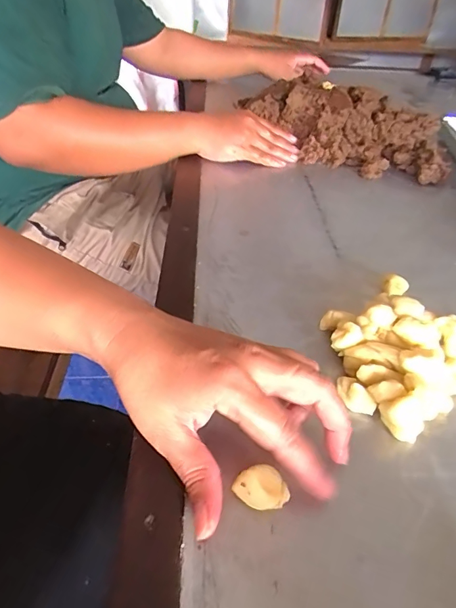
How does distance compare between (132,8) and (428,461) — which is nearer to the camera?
(428,461)

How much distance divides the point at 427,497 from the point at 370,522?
0.04 meters

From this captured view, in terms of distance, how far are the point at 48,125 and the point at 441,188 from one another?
0.55 meters

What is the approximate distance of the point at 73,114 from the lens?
21.35 inches

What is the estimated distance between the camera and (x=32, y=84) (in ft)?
1.70

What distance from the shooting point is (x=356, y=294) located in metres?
0.41

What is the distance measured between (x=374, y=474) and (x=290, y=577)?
8.7cm

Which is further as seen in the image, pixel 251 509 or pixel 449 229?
pixel 449 229

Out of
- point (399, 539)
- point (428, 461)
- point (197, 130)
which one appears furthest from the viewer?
point (197, 130)

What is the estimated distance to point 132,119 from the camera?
1.915 feet

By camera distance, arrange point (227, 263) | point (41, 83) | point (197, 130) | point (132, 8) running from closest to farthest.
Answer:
point (227, 263) → point (41, 83) → point (197, 130) → point (132, 8)

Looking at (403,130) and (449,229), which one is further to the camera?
(403,130)

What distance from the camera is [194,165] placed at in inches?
24.36

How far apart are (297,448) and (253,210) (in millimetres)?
365

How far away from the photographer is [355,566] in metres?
0.24

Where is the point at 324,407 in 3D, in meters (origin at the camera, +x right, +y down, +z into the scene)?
(0.059, 0.063, 0.262)

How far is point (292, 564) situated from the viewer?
0.780 feet

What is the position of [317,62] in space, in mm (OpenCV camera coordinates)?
(213, -575, 1014)

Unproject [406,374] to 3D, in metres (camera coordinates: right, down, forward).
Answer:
(0.128, 0.051, 0.308)

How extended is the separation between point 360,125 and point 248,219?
29.1 centimetres

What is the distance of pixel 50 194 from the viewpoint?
70.9 cm

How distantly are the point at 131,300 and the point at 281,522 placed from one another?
0.17m

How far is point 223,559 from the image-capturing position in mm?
236
